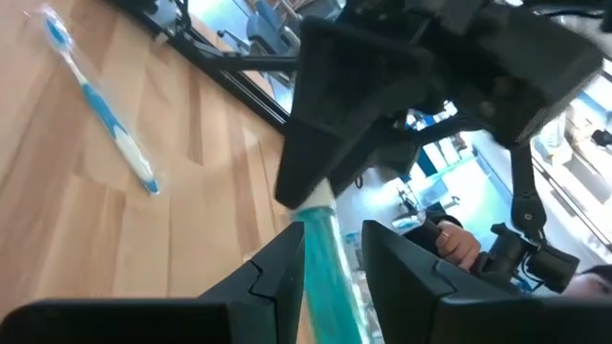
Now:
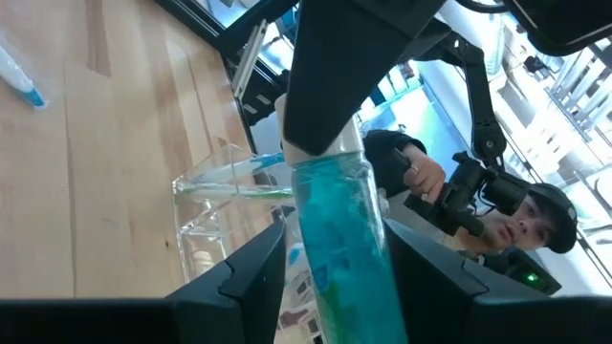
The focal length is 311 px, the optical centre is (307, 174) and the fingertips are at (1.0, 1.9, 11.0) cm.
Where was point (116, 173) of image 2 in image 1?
[201, 249]
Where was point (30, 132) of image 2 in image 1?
[147, 215]
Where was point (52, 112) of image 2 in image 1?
[162, 197]
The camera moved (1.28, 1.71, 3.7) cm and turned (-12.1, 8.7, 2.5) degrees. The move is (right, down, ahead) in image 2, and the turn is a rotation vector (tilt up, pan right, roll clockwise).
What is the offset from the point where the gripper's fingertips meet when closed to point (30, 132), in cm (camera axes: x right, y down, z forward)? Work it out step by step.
In image 1: (147, 215)
Lens distortion: small
Without the rotation = (147, 215) rotated by (12.1, -8.7, -2.5) degrees = (84, 158)
Parallax in x = 84 - 30 = 54 px
Pixels from centre = 84 - 307 = -223 px
Depth = (focal length * move right - pixels from centre * move ahead) / parallax = (311 * 1.28 - (-223) * 3.7) / 54 = (398.08 - (-825.1)) / 54 = 1223.18 / 54 = 22.7 cm
Right of the camera ≈ -20.6 cm
Down from the camera ≈ -3.1 cm
Offset = (right, down, depth) - fingertips = (-20.6, -3.1, 22.7) - (1.0, 1.9, 11.0) = (-21.6, -5.0, 11.7) cm
Between the fingers? no
